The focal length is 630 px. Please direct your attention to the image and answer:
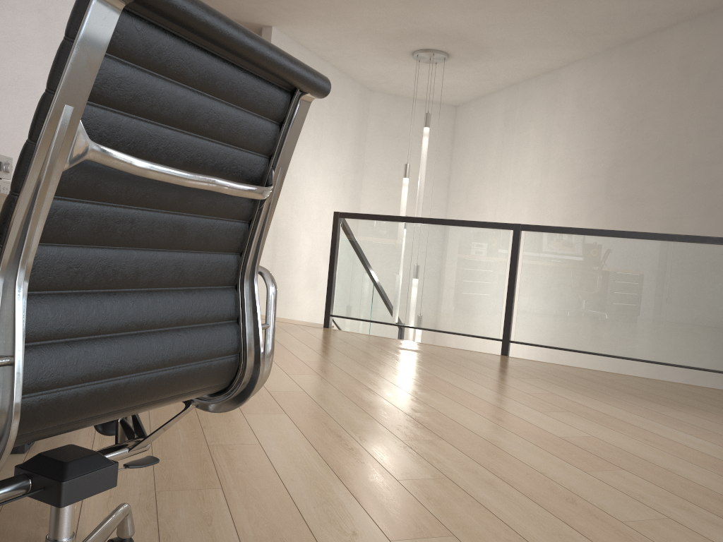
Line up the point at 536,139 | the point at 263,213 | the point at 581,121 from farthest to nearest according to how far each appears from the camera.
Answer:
the point at 536,139, the point at 581,121, the point at 263,213

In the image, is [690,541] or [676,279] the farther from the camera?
[676,279]

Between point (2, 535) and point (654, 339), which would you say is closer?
point (2, 535)

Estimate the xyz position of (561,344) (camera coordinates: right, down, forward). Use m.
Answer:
(1.46, 0.54, 4.58)

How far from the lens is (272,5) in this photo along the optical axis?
17.5 feet

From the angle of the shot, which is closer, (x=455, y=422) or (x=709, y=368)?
(x=455, y=422)

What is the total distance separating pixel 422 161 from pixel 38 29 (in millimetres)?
4055

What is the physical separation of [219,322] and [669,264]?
4.00 metres

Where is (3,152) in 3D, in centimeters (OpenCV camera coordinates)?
(-147, -48, 257)

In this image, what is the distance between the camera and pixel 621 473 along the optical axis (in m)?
2.22

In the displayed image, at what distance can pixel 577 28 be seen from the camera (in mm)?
5221

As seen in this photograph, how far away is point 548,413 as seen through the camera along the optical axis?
301 cm

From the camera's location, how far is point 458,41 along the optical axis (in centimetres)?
581

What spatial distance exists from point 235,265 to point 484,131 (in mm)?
6943

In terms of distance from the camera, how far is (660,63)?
5071 mm

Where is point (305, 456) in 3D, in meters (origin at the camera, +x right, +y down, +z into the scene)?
(-0.19, 0.62, 2.10)

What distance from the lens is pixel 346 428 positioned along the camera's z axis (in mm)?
2461

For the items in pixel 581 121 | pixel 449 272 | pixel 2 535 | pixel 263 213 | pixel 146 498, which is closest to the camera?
pixel 263 213

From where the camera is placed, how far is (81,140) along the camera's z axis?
2.29ft

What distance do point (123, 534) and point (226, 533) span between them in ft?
0.92

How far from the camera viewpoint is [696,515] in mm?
1892

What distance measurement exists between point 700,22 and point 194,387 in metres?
5.12

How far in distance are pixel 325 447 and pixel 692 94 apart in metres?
4.16
